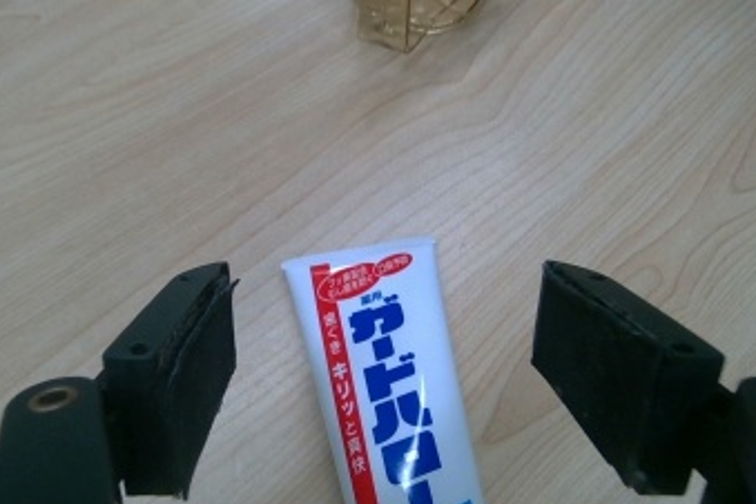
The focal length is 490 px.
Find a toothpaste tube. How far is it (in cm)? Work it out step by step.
Pixel: (364, 291)
Endpoints: (322, 409), (456, 383)
Size in the image = sqrt((456 - 322)^2 + (409 - 383)^2) = 136 px
Actual size ≈ 4.6 cm
Depth = focal length * actual size / size in the image = 490 * 4.6 / 136 = 16.6 cm
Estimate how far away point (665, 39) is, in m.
0.23
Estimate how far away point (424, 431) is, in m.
0.15
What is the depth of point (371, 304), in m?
0.18
